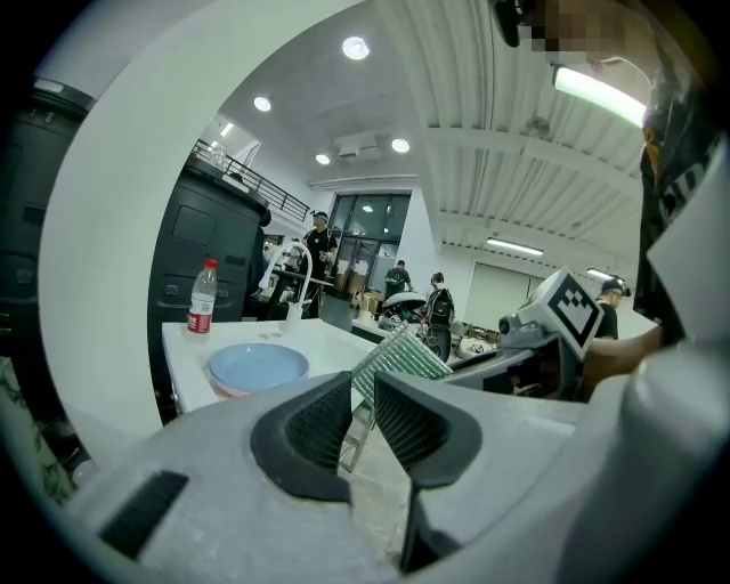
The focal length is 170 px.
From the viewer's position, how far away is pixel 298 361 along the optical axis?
47.5 cm

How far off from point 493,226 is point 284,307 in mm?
3912

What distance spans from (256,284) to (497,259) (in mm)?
5763

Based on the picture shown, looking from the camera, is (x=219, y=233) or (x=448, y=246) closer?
(x=219, y=233)

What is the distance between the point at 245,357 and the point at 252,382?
0.350 feet

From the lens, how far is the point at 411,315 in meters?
1.46

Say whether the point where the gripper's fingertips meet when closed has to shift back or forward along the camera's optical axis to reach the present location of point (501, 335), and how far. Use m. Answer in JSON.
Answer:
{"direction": "forward", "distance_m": 0.057}

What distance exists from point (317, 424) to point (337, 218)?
7.75 m

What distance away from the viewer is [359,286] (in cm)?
629.6

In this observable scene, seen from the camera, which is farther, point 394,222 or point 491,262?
point 394,222

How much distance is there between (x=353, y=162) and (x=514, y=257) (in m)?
6.28

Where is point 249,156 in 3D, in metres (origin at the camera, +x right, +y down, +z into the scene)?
(-4.042, -4.611, 4.437)

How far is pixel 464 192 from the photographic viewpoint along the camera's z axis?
2430mm

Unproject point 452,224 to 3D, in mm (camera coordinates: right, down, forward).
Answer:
(1982, -1483, 3557)

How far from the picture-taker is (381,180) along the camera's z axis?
582.1 cm

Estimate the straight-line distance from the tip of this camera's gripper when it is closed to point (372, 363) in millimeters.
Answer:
49

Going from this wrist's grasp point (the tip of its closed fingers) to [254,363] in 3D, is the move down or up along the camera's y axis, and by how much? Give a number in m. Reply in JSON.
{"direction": "down", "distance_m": 0.160}

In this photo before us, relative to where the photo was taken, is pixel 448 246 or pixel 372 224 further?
pixel 372 224

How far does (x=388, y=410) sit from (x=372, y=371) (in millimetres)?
64

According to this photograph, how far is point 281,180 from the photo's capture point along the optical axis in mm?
5704

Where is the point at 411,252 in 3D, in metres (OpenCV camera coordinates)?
(1.447, -1.150, 5.281)

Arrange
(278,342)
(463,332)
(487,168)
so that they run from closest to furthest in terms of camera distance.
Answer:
(278,342), (487,168), (463,332)

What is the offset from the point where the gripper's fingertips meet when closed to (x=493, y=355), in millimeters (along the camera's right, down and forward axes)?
(129, 18, 44)

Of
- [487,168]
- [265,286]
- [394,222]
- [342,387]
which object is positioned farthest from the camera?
[394,222]

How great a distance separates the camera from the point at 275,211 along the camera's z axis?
19.442 feet

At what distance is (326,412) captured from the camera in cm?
7.4

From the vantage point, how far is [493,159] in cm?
149.8
